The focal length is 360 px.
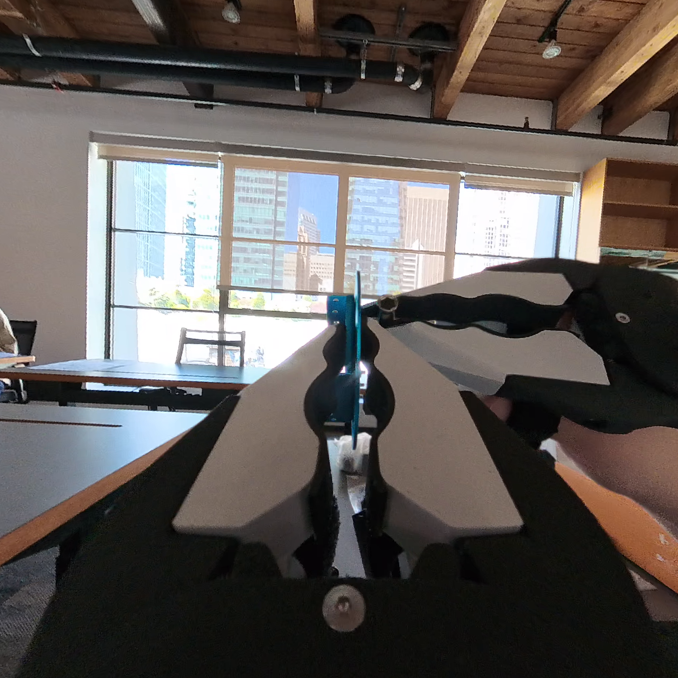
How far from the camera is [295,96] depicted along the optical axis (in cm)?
361.0

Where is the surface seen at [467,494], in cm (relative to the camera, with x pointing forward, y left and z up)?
(6.7, -2.5, -3.0)

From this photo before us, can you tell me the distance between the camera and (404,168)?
382.0cm

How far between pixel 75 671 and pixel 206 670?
0.017m

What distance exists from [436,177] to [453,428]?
167.94 inches

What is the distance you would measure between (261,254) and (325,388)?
4.066 meters

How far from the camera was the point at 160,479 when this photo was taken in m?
0.073

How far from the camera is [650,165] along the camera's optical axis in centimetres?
337.8

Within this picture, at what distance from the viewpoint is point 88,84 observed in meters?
3.600

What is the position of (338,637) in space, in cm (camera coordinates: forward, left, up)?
(4.6, 0.0, -3.9)

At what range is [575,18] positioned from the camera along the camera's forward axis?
8.985 feet

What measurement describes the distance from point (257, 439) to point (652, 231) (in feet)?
16.280

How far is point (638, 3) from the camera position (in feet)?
8.435

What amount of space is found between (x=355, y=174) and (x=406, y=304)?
4146 millimetres

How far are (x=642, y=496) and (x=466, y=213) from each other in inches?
166.63

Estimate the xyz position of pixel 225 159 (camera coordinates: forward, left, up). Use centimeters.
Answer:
(381.1, 113.2, 180.2)

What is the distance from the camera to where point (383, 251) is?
3.979m

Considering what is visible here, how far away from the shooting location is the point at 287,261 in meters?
3.977
